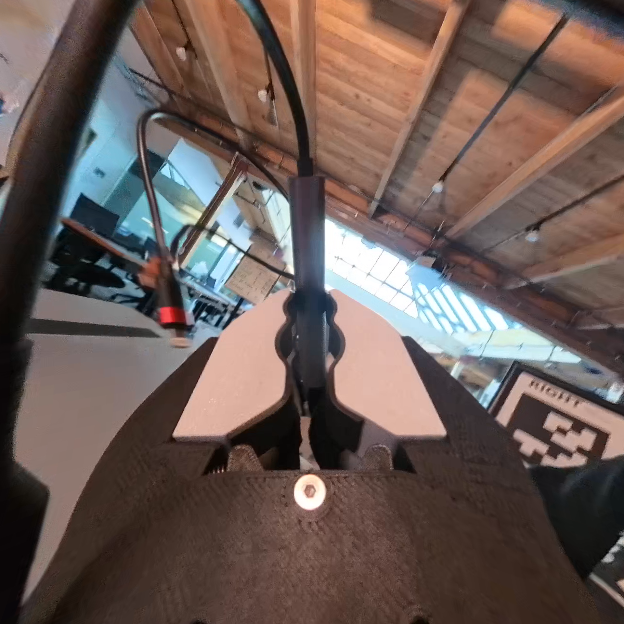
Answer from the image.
what depth is the spot at (227, 79) at
I need it in m. Round it. Just the number. -> 3.4
what depth is the spot at (273, 125) at
I need it in m. Round it. Just the number. -> 4.1
what depth is the spot at (103, 228) at
I need it in m. Round it. Just the number. -> 2.6
what depth is the spot at (588, 422) at
I need it in m. Round it. Just the number. -> 0.6
what depth is the spot at (397, 103) at
I need it in m. Round it. Just the number. -> 2.7
what depth is the spot at (342, 128) at
I need it in m. Round it. Just the number. -> 3.4
